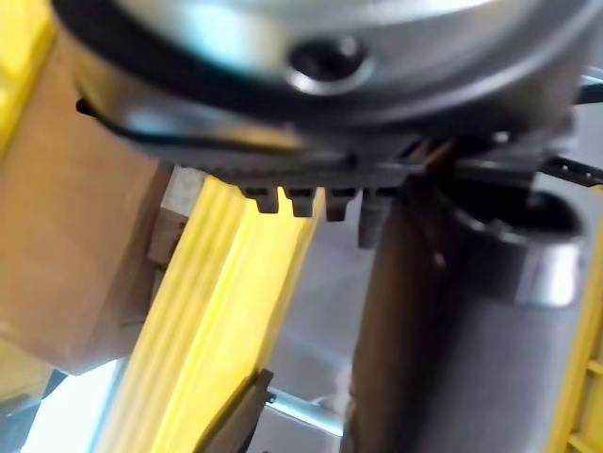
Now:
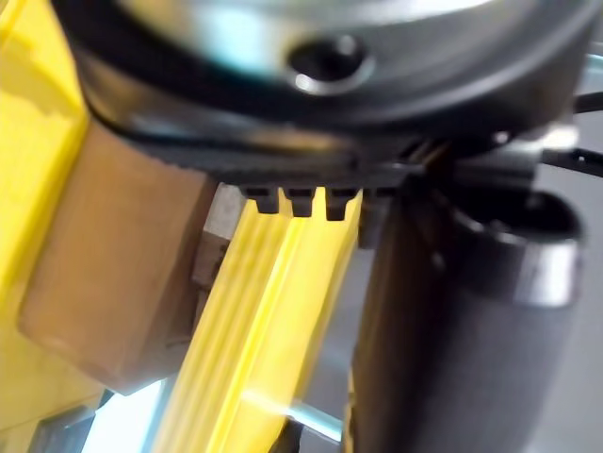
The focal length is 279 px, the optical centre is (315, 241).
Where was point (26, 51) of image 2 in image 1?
out of view
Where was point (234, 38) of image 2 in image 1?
moved
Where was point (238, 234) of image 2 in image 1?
[201, 203]
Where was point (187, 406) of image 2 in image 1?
[149, 370]
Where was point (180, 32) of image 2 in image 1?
moved
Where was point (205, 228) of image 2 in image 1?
[163, 205]
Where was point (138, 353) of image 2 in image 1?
[89, 333]
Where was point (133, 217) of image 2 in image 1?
[81, 191]
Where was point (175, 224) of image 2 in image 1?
[130, 199]
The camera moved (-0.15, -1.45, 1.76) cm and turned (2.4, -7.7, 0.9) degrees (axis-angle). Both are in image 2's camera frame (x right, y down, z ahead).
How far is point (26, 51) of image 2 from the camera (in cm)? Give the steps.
In image 1: out of view, so can't triangulate
Depth by eye ≈ 43.2 cm
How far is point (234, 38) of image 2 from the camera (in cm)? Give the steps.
In image 1: it moved, so can't triangulate
Depth by eye ≈ 4.0 cm
